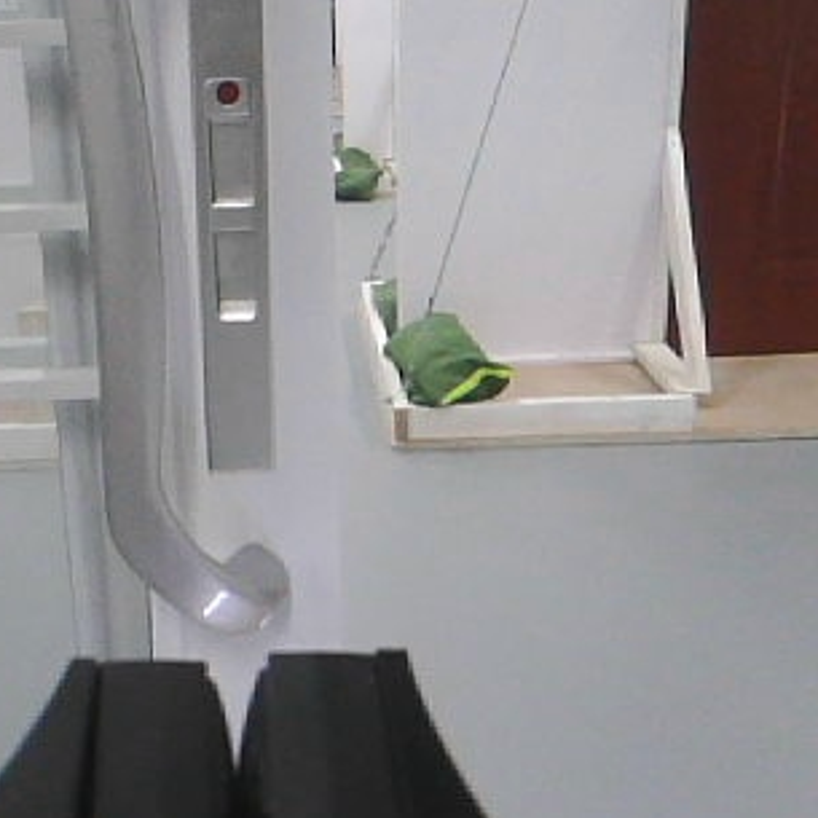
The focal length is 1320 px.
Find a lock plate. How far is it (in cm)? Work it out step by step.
Position in the image: (237, 172)
Edge pixels: (199, 179), (263, 177)
Apparent size = √((263 - 199)² + (179 - 177)²) = 64 px
Real size ≈ 2.4 cm
Depth = focal length × real size / apparent size = 1320 × 2.4 / 64 = 49.5 cm
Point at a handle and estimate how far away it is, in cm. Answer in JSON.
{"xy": [122, 231], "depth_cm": 43.9}
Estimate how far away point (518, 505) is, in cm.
251.8
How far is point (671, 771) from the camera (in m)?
1.680
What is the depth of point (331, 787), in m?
0.094
